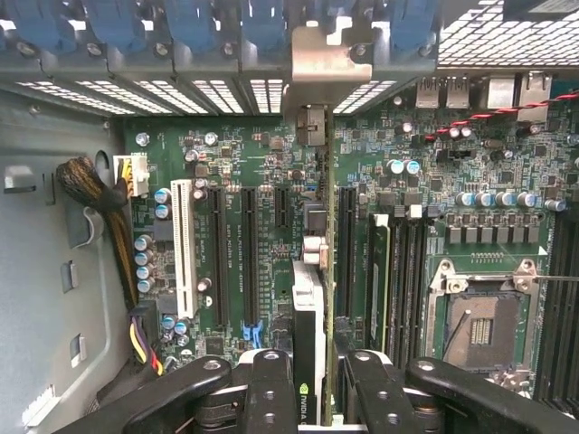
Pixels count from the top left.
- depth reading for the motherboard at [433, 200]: 22.9 cm
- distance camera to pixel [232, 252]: 23.1 cm
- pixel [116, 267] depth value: 21.9 cm
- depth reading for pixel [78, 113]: 17.9 cm
